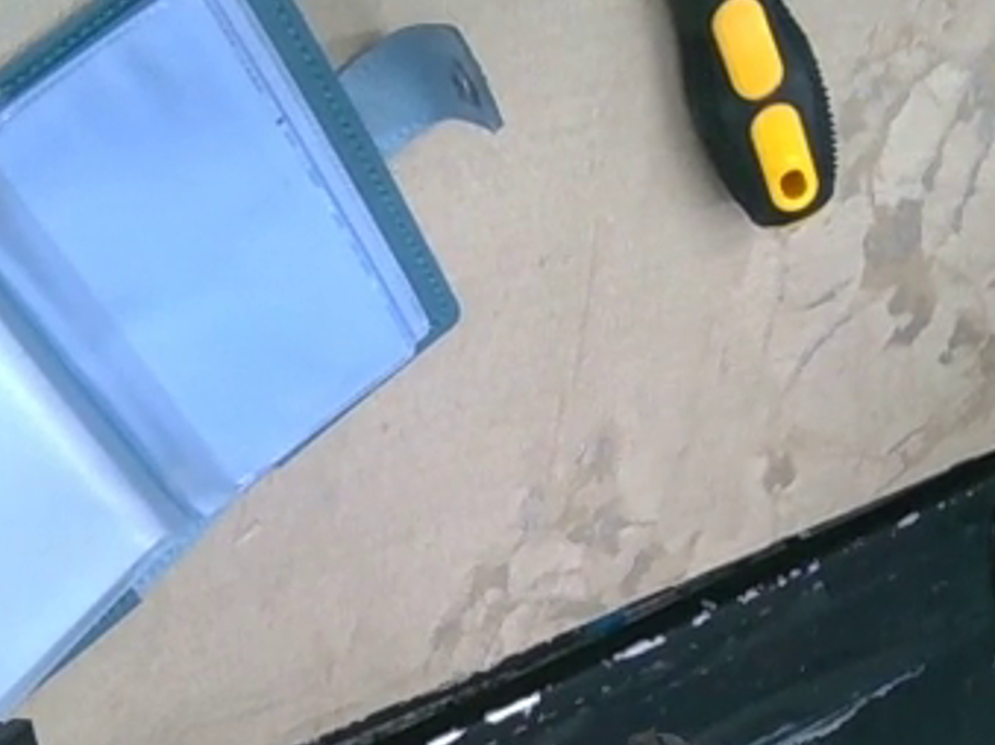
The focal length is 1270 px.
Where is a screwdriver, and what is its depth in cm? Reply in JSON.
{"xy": [761, 109], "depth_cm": 29.6}
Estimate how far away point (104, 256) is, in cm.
24.9
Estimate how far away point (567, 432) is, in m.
0.337
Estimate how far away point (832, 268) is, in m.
0.364
